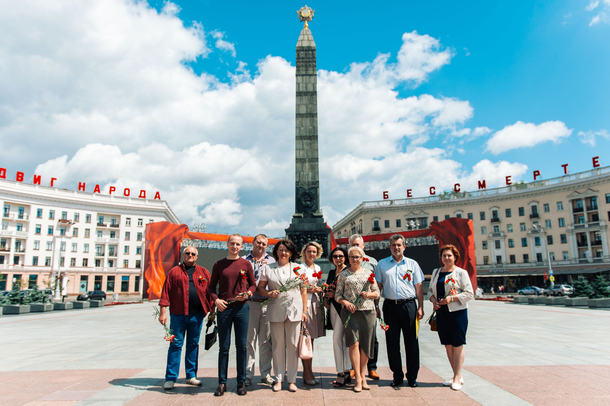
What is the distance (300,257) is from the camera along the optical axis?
4824mm

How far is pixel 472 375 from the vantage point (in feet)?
15.2

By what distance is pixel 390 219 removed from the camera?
50281 mm

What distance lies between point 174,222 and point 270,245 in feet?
124

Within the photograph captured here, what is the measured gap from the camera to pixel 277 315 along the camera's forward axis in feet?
13.7

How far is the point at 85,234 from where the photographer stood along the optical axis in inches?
1861

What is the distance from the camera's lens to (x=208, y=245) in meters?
25.8

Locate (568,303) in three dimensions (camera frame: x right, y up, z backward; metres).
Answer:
(12.87, -4.91, -17.78)

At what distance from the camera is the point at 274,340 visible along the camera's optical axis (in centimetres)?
426

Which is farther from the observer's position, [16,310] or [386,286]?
[16,310]

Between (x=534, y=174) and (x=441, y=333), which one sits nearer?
(x=441, y=333)

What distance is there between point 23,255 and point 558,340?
52.1m

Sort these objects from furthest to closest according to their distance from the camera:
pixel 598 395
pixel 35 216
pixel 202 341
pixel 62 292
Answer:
pixel 35 216
pixel 62 292
pixel 202 341
pixel 598 395

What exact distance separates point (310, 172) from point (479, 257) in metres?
38.4

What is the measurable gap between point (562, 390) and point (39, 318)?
15.7m

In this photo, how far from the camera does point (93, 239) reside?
156 ft

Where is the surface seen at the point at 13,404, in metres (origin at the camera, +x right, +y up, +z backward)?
(-2.91, -2.01, -3.63)

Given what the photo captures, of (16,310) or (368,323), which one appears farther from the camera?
(16,310)

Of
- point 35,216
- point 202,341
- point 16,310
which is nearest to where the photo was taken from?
point 202,341

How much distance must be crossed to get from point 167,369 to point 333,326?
1985 mm

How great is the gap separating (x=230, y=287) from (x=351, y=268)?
1432 millimetres

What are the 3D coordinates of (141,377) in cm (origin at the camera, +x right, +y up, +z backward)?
(-207, -223, -462)

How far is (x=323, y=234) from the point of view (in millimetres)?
16094
